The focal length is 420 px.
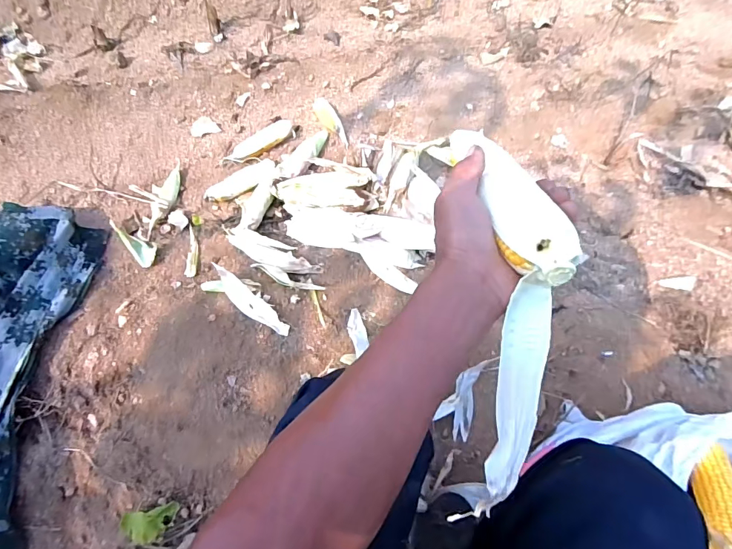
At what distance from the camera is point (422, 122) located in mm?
1173

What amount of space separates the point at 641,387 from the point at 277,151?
944 millimetres

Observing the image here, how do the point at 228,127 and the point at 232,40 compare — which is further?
the point at 232,40

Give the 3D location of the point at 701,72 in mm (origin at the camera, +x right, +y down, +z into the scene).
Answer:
(1000, -611, 1386)

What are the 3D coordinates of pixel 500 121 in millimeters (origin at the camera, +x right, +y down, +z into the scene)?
(363, -426, 1207)

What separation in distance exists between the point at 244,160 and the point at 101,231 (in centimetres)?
39.1

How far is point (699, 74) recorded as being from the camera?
54.01 inches

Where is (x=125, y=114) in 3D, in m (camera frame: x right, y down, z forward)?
(-0.672, -0.445, 1.087)

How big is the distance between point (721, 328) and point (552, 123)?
0.666m

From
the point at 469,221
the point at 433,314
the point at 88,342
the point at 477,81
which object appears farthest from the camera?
the point at 477,81

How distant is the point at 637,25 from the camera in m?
1.477

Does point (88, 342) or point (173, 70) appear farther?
point (173, 70)

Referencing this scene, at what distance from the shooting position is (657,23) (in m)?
1.504

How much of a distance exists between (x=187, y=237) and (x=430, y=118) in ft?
2.395

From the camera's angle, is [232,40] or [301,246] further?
[232,40]

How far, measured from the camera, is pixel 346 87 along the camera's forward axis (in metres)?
1.210

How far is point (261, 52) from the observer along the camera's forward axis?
1.255 m

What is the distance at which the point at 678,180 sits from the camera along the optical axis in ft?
3.967

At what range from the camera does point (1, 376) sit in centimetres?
69.7

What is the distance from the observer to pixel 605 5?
1.507 meters

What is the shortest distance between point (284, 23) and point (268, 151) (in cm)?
56.2

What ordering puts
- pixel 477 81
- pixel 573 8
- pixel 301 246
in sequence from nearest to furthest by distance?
pixel 301 246 → pixel 477 81 → pixel 573 8

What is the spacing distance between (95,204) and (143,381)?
20.11 inches
